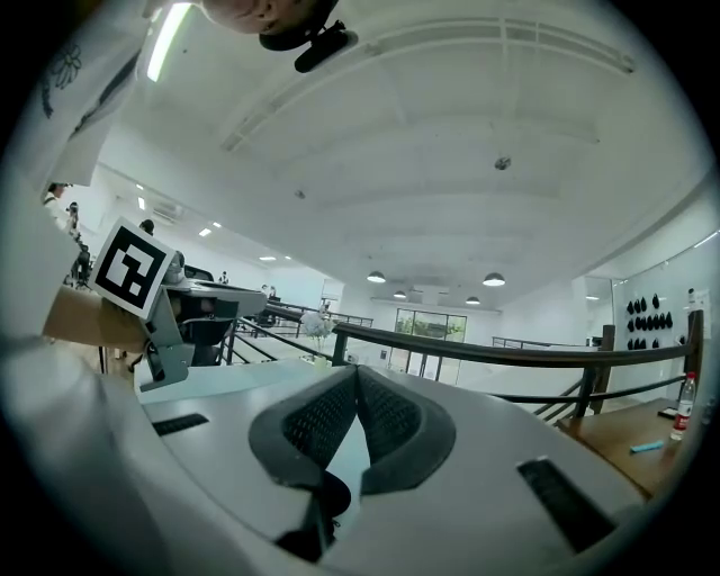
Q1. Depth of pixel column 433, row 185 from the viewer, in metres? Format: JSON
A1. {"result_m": 2.712}

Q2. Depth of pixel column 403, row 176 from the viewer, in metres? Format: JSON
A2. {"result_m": 2.684}

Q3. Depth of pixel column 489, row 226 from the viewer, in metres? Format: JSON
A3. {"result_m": 3.223}

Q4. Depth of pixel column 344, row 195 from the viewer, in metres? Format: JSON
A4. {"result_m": 3.427}

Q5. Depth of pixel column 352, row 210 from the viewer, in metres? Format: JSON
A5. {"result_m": 3.907}

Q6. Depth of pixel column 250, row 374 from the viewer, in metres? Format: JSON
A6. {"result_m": 0.603}

